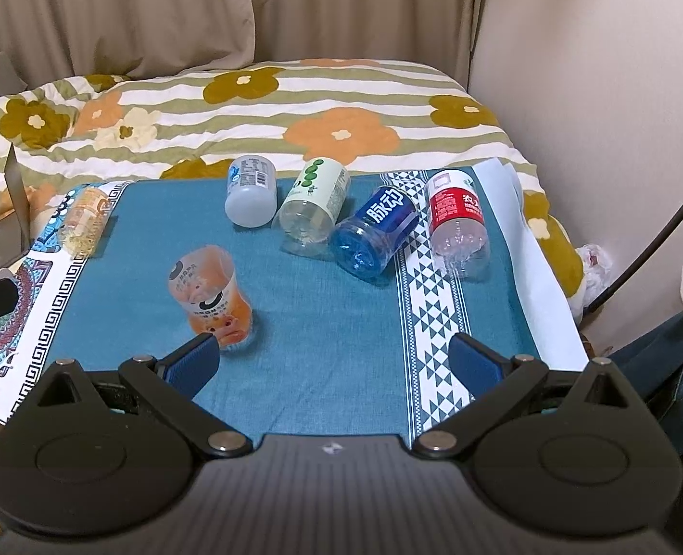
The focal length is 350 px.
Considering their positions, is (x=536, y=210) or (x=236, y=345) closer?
(x=236, y=345)

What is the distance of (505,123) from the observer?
3.581ft

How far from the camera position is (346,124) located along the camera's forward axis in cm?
89.4

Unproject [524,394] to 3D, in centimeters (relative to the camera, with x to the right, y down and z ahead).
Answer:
(4.2, 2.7, 7.2)

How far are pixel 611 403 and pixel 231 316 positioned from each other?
0.893 feet

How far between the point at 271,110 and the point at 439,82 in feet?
2.040

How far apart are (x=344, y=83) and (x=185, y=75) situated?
0.615m

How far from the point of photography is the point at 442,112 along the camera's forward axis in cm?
94.9

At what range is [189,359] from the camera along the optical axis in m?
0.107

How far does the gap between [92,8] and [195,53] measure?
21.97 inches

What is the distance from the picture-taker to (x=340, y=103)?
0.959 m

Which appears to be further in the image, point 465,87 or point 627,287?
point 465,87

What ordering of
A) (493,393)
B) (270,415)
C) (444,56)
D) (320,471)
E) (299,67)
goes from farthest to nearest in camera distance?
(444,56) → (299,67) → (270,415) → (493,393) → (320,471)

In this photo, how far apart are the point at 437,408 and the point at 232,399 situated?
181mm

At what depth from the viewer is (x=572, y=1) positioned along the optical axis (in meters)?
0.572

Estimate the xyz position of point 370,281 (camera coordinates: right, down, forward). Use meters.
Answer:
(0.031, 0.004, 0.378)

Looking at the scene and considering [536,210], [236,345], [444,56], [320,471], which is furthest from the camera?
[444,56]

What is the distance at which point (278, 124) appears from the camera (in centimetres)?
89.5

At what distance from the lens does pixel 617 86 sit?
54.3 cm

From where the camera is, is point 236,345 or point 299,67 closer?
point 236,345

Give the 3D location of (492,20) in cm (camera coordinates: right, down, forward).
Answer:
(57.2, -93.1, 98.3)

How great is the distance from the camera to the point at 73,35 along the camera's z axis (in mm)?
952

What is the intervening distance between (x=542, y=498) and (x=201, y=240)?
0.425 m
